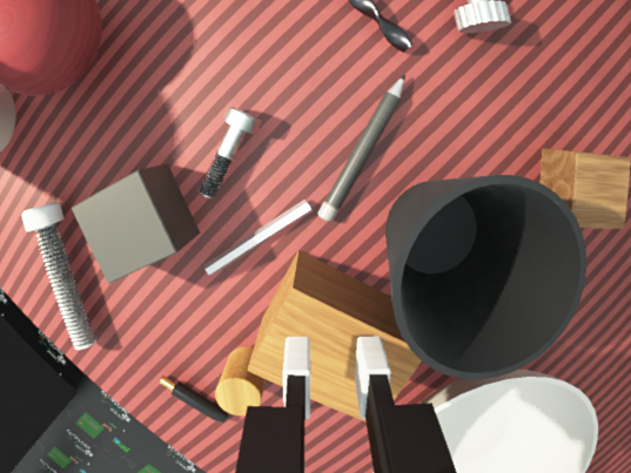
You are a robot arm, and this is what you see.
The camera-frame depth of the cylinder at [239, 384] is 21 cm.
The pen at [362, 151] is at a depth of 21 cm.
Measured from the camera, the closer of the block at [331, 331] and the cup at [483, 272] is the block.
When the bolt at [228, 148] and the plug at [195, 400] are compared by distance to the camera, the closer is the bolt.
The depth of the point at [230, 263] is 23 cm.
